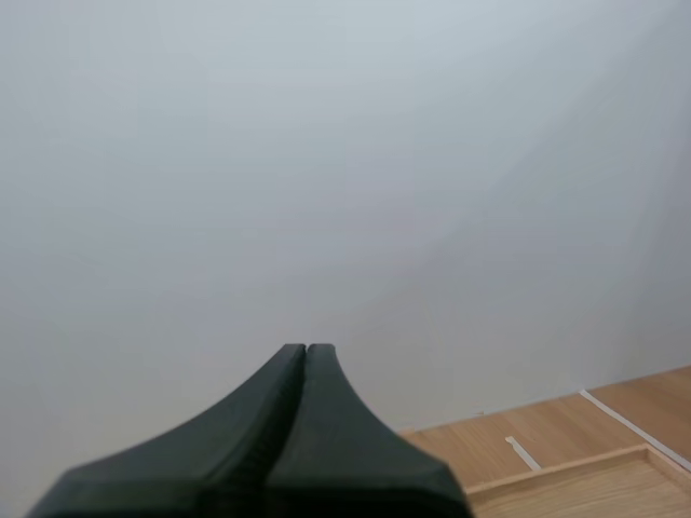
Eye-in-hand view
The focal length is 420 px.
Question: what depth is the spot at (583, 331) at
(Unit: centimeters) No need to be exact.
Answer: 63 centimeters.

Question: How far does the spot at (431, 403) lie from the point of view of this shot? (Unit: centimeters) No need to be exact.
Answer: 61 centimeters.

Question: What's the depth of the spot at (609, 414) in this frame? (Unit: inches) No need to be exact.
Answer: 23 inches.

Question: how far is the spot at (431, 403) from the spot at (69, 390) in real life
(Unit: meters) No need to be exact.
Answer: 0.47 meters.

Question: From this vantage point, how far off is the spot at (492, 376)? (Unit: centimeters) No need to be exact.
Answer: 62 centimeters.

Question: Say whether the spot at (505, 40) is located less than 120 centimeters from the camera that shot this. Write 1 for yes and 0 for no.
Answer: 1

